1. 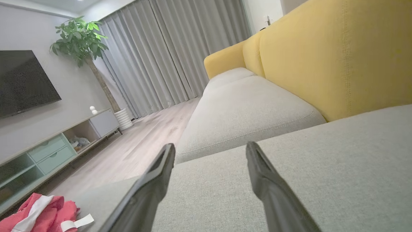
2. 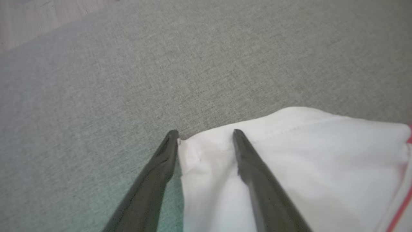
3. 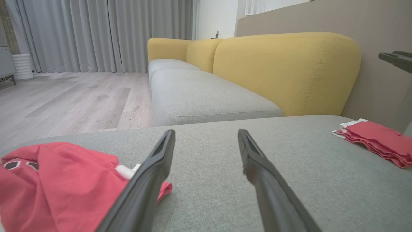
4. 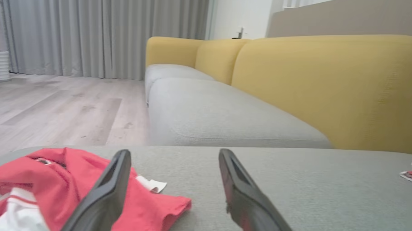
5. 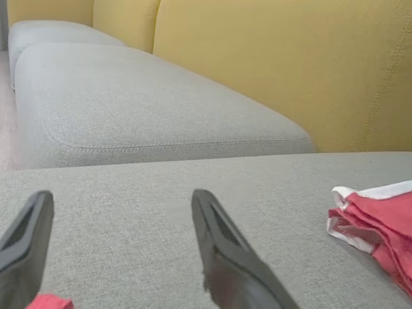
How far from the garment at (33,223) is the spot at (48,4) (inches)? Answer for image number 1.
155.4

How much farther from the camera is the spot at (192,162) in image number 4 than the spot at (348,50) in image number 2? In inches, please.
10.0

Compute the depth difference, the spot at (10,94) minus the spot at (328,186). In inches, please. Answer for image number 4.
63.1

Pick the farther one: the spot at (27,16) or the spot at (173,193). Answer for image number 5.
spot at (27,16)

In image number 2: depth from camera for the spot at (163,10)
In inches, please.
6.1

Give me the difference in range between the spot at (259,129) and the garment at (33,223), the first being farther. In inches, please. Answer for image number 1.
11.4

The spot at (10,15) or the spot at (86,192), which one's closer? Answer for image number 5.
spot at (86,192)

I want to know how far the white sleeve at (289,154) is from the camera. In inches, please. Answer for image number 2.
3.8

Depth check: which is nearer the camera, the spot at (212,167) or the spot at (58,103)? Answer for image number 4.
spot at (212,167)

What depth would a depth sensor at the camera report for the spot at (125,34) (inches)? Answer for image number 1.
143.7

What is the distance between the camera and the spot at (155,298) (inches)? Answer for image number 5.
8.3

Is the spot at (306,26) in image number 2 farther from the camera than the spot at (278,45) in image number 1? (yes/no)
No

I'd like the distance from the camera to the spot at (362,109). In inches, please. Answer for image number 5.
30.4

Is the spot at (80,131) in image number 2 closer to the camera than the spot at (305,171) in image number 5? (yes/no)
Yes

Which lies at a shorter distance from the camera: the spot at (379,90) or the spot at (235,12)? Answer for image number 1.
spot at (379,90)

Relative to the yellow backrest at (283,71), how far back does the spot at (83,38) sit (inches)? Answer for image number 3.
78.7

